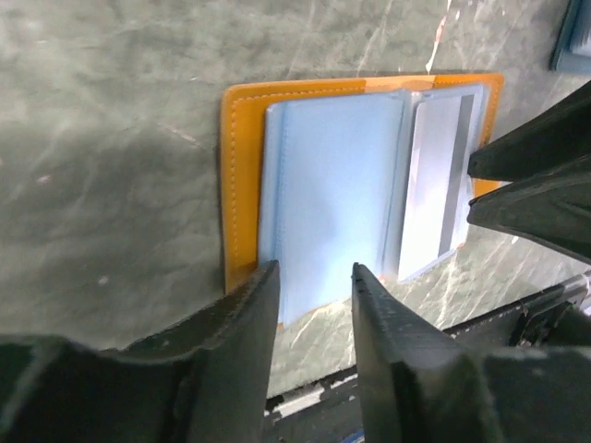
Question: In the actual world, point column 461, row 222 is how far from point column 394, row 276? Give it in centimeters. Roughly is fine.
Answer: It comes to 6 centimeters.

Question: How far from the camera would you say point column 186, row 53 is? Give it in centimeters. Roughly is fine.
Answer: The camera is 11 centimeters from point column 186, row 53.

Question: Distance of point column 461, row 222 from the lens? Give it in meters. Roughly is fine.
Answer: I'd say 0.23 meters.

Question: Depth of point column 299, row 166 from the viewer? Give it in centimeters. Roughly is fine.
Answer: I'd estimate 14 centimeters.

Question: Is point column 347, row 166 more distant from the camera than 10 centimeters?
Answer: Yes.

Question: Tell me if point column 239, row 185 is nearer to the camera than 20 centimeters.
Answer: Yes.

